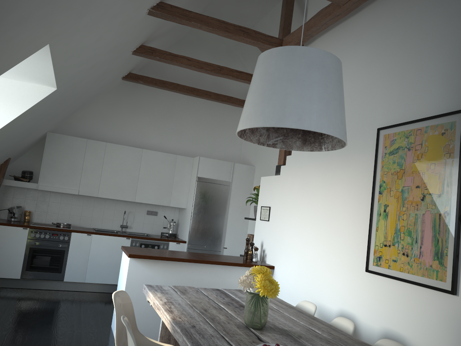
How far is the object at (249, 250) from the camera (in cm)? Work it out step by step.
Edge pixels: (248, 237), (245, 261)
True size ≈ 29.6 cm
Size in pixels = √((248 - 245)² + (261 - 237)²) = 24 px
Focal length ≈ 400 px
Depth = focal length × true size / size in pixels = 400 × 29.6 / 24 = 493.3 cm
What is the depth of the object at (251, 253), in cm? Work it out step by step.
Edge pixels: (251, 243), (249, 261)
True size ≈ 21.6 cm
Size in pixels = √((251 - 249)² + (261 - 243)²) = 18 px
Depth = focal length × true size / size in pixels = 400 × 21.6 / 18 = 480.0 cm
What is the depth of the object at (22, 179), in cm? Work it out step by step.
Edge pixels: (13, 177), (30, 181)
True size ≈ 26.9 cm
Size in pixels = √((30 - 13)² + (181 - 177)²) = 17 px
Depth = focal length × true size / size in pixels = 400 × 26.9 / 17 = 632.9 cm
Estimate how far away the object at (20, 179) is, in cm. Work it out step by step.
Edge pixels: (12, 176), (29, 181)
True size ≈ 27.9 cm
Size in pixels = √((29 - 12)² + (181 - 176)²) = 18 px
Depth = focal length × true size / size in pixels = 400 × 27.9 / 18 = 620.0 cm
